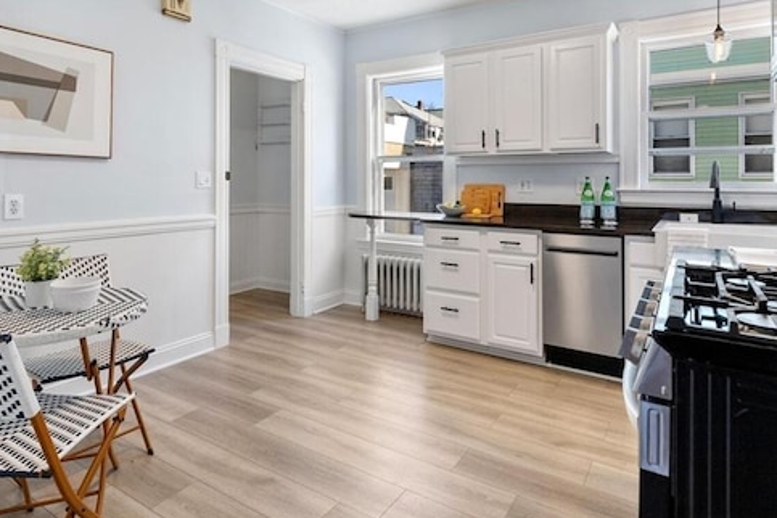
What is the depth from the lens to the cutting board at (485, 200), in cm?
399.4
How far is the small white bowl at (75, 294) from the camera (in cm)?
185.3
